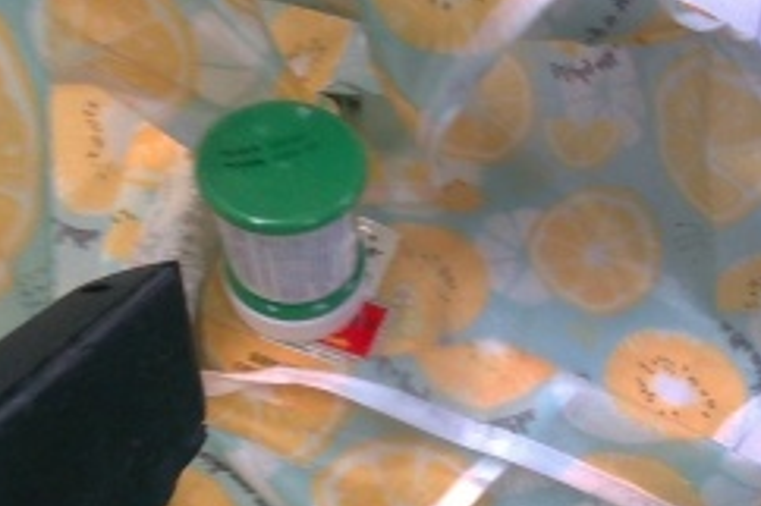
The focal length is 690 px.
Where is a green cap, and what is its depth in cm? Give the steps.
Location: (281, 165)
Edge pixels: (199, 168), (366, 168)
Span in the image = 366 − 199 = 167 px
Real span ≈ 3.8 cm
Depth = focal length × real span ÷ span in the image = 690 × 3.8 ÷ 167 = 15.7 cm
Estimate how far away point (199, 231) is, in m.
0.19
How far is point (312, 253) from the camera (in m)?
0.16
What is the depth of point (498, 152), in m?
0.25
